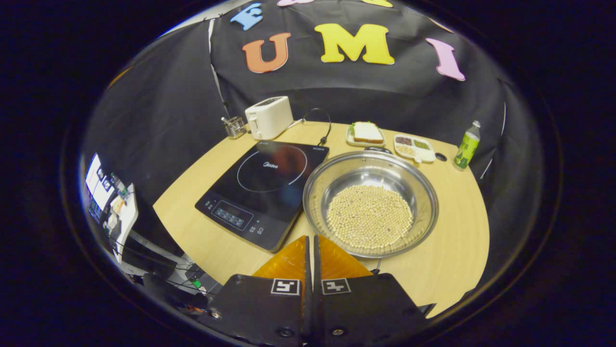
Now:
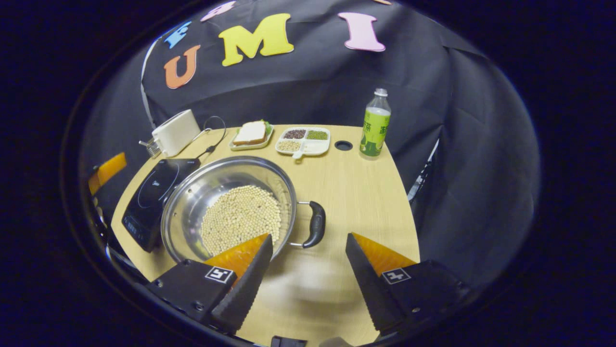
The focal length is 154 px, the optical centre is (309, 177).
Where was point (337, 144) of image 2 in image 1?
[436, 155]
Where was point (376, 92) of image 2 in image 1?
[474, 123]
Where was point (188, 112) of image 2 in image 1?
[286, 98]
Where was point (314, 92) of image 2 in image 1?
[409, 105]
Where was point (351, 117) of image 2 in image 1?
[434, 132]
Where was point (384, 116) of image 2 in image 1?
[476, 141]
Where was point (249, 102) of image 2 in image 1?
[348, 102]
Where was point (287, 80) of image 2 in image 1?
[388, 89]
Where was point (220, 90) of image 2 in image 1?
[319, 84]
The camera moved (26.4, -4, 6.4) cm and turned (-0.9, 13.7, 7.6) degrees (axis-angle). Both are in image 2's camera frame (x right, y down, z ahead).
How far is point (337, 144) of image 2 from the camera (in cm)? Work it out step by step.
In image 1: (436, 155)
Lens distortion: too large to triangulate
Depth by eye ≈ 47.5 cm
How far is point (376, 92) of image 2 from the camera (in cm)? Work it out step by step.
In image 1: (474, 123)
Lens distortion: too large to triangulate
Depth by eye ≈ 28.5 cm
